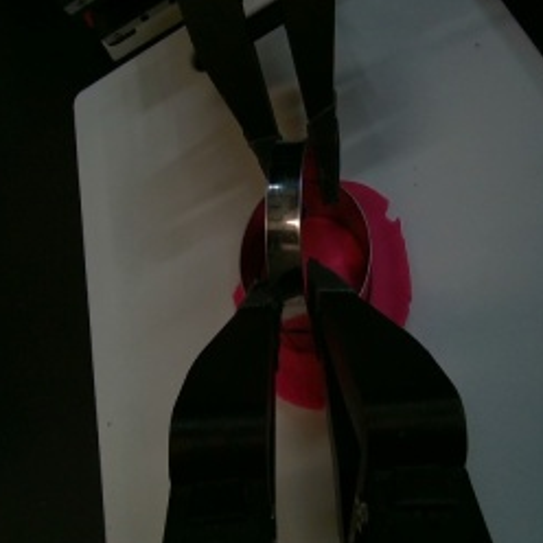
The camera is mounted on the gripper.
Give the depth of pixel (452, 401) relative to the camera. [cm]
7.3 cm.
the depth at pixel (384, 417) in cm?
7.2 cm.
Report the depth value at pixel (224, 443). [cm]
7.0 cm.
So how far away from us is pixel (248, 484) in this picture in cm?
7.0 cm.
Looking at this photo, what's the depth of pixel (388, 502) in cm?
6.7 cm.
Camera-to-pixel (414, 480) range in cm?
6.9 cm.
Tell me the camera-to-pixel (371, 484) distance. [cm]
7.2 cm.
